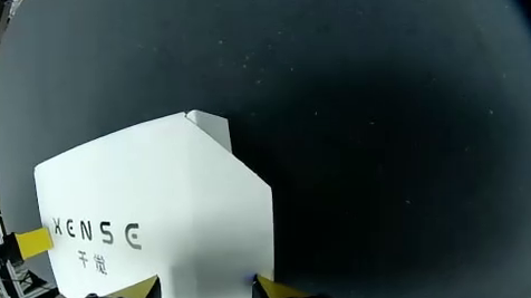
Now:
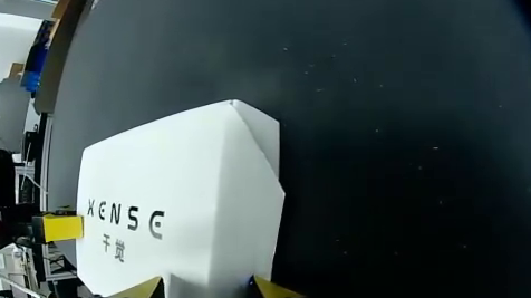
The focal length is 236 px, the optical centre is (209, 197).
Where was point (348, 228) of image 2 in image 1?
[301, 202]
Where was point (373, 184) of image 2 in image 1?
[317, 162]
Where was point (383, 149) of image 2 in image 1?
[323, 130]
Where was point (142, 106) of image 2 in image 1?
[82, 114]
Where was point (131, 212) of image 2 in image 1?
[102, 227]
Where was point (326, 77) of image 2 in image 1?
[263, 69]
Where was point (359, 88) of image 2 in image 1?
[297, 77]
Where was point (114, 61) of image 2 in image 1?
[44, 70]
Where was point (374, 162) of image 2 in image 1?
[316, 143]
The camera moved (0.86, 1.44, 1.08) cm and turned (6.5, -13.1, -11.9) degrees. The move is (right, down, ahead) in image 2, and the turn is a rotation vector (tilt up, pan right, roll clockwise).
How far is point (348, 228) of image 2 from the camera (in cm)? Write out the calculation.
In image 1: (301, 202)
Lens distortion: too large to triangulate
Estimated depth ≈ 9.7 cm
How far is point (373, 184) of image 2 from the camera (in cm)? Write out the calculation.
In image 1: (317, 162)
Lens distortion: too large to triangulate
Estimated depth ≈ 8.9 cm
